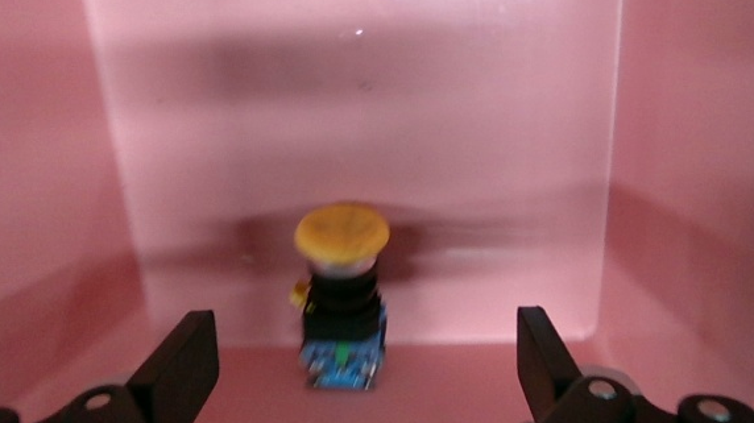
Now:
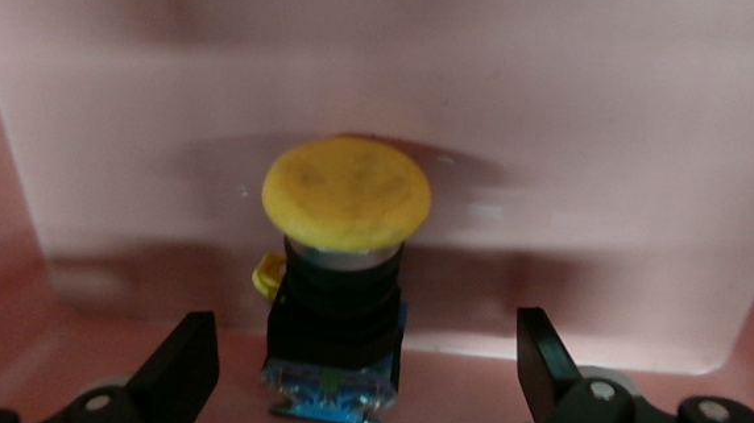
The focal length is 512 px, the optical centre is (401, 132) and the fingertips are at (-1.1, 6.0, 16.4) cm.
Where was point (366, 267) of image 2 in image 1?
[356, 275]
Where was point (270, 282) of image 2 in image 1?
[301, 298]
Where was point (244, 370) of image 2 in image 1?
[286, 365]
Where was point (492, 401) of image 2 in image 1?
[445, 368]
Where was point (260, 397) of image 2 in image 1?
[298, 377]
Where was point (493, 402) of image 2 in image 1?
[446, 369]
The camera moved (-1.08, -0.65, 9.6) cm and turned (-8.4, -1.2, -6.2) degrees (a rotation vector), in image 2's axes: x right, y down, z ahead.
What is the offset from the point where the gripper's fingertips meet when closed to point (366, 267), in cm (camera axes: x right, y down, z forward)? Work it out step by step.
In image 1: (356, 275)
Lens distortion: small
With the camera's turn undone = (356, 275) rotated by (8.4, 1.2, 6.2) degrees = (357, 192)
Disparity in y = 192 - 267 = -75 px
Pixels from centre = 192 - 132 = 60 px
Depth = (focal length * move down - pixels from centre * move ahead) / disparity = (512 * (-0.65) - 60 * 9.6) / (-75) = (-332.8 - 576) / (-75) = -908.8 / (-75) = 12.1 cm
Right of the camera = (x - centre x) * depth / focal length = (366 - 401) * 12.1 / 512 = -0.8 cm
Down from the camera = (y - centre y) * depth / focal length = (267 - 132) * 12.1 / 512 = 3.2 cm
From the fingertips = (right, down, depth) - fingertips = (-0.8, 3.2, 12.1) - (-1.1, 6.0, 16.4) = (0.3, -2.8, -4.3) cm
Between the fingers? no
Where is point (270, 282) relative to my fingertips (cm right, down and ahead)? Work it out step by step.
In image 1: (301, 298)
Lens distortion: small
With the camera's turn undone = (301, 298) rotated by (8.4, 1.2, 6.2) degrees = (303, 207)
Disparity in y = 207 - 282 = -75 px
Pixels from centre = 207 - 132 = 75 px
Depth = (focal length * move down - pixels from centre * move ahead) / disparity = (512 * (-0.65) - 75 * 9.6) / (-75) = (-332.8 - 720) / (-75) = -1052.8 / (-75) = 14.0 cm
Right of the camera = (x - centre x) * depth / focal length = (270 - 401) * 14.0 / 512 = -3.6 cm
Down from the camera = (y - centre y) * depth / focal length = (282 - 132) * 14.0 / 512 = 4.1 cm
From the fingertips = (right, down, depth) - fingertips = (-3.6, 4.1, 14.0) - (-1.1, 6.0, 16.4) = (-2.5, -1.9, -2.4) cm
Between the fingers? no
